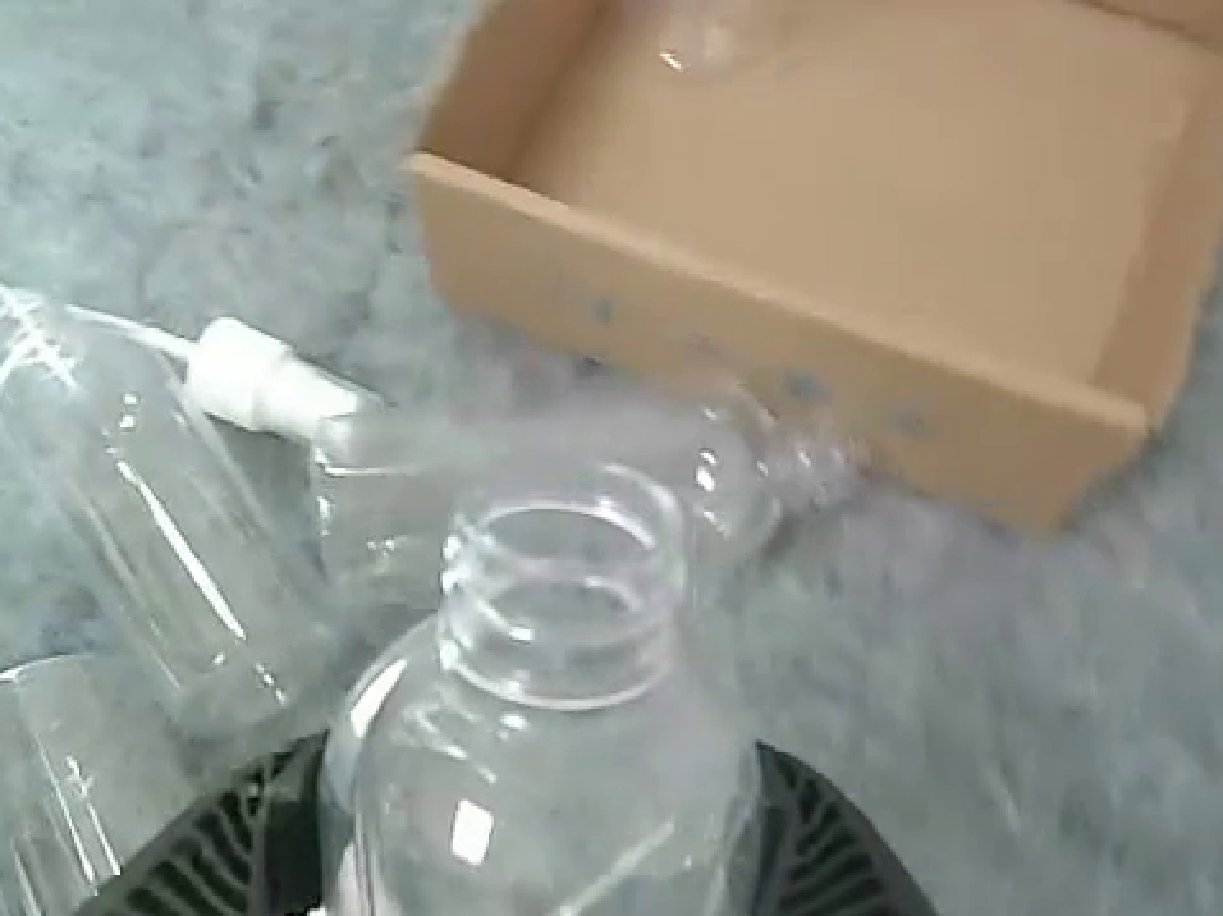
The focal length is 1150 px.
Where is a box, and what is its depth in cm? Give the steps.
Location: (771, 333)
Edge pixels: (428, 250), (1219, 250)
Apparent span = 1219 - 428 = 791 px
Physical span ≈ 17.3 cm
Distance = focal length · physical span / apparent span = 1150 · 17.3 / 791 = 25.2 cm
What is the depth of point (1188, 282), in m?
0.243
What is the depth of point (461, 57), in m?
0.264
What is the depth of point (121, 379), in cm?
30.5
